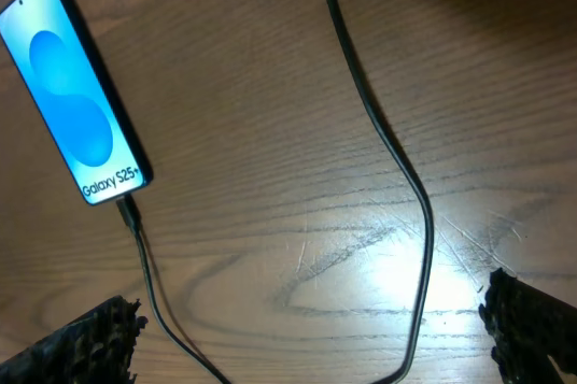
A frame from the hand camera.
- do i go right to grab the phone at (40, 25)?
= no
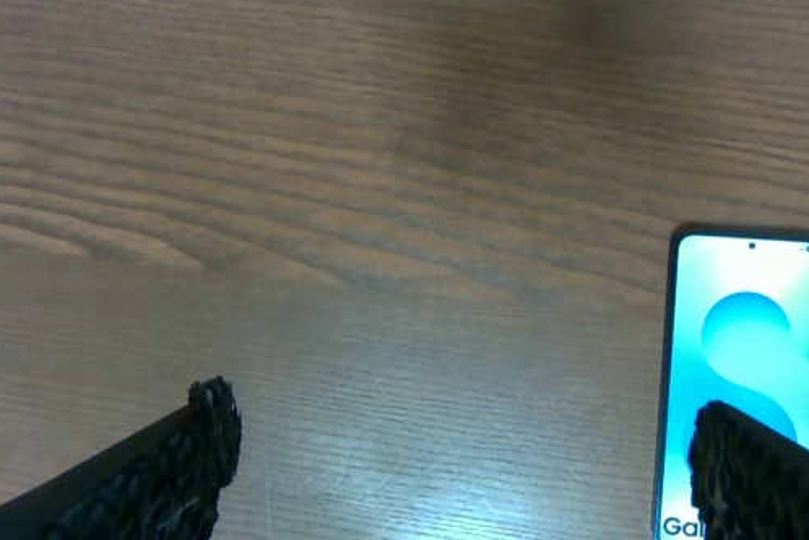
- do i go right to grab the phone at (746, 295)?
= yes
